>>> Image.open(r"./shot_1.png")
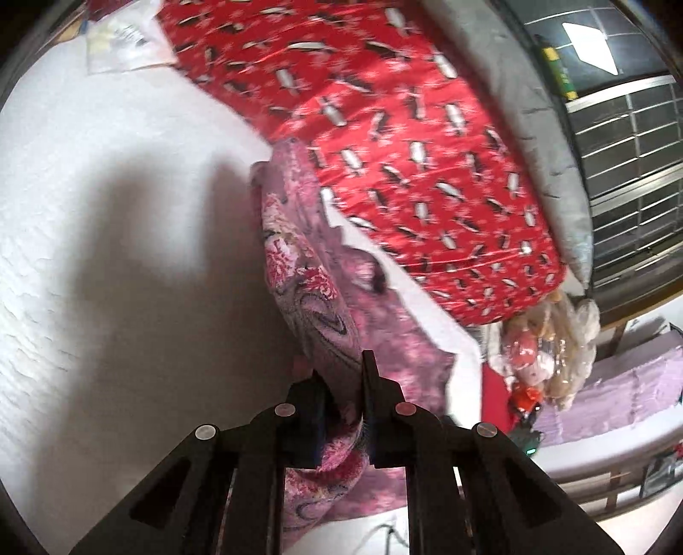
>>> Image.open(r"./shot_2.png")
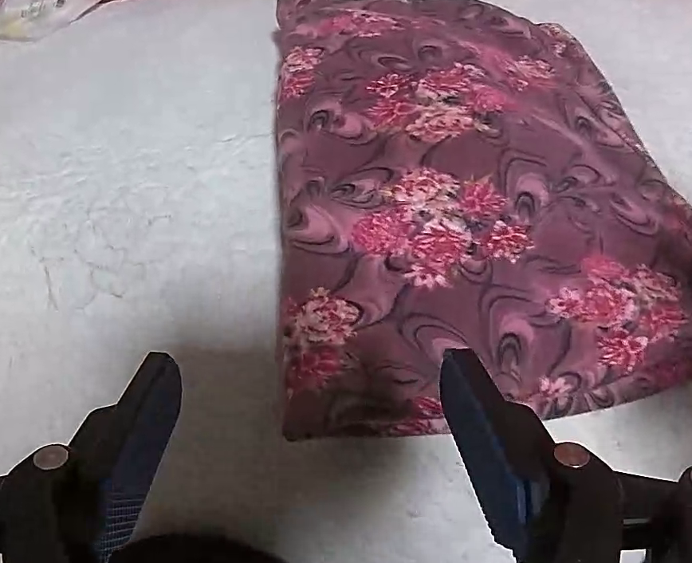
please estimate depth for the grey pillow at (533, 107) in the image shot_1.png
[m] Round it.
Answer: Approximately 0.20 metres
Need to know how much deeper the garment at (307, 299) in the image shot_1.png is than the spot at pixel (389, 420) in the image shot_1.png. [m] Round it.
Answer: Approximately 0.03 metres
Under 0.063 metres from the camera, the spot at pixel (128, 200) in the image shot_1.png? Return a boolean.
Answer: False
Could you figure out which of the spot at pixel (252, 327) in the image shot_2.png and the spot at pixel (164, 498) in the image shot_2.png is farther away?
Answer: The spot at pixel (252, 327) in the image shot_2.png
